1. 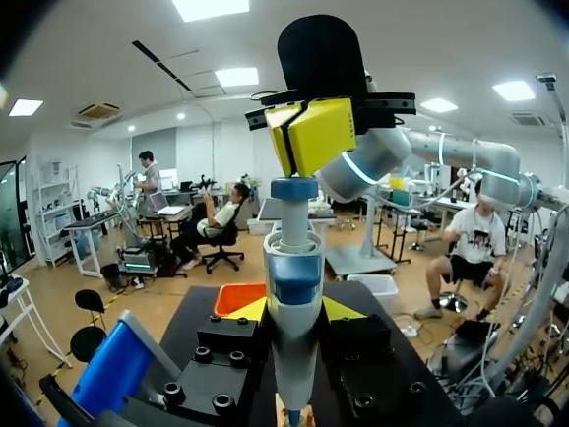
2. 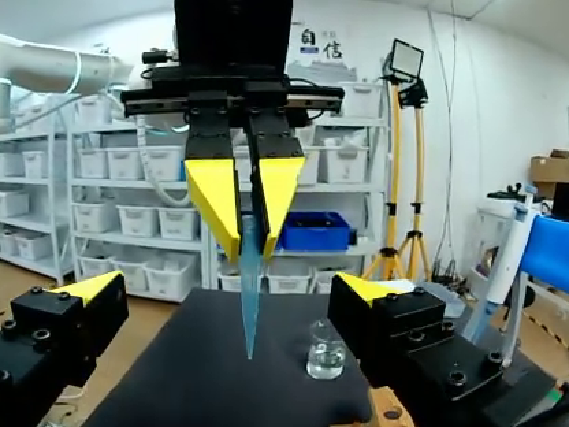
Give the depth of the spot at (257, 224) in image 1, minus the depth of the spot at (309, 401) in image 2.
11.4 ft
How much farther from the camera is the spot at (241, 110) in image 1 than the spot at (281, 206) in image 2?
13.3 ft
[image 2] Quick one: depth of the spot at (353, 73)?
7.1 ft
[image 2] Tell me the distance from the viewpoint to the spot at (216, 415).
1.0 ft
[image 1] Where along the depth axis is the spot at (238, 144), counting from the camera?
16.2 ft
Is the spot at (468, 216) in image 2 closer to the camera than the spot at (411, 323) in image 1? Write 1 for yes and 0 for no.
0
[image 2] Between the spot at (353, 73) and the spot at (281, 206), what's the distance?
8.0 ft
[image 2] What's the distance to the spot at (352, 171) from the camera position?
5.9 ft
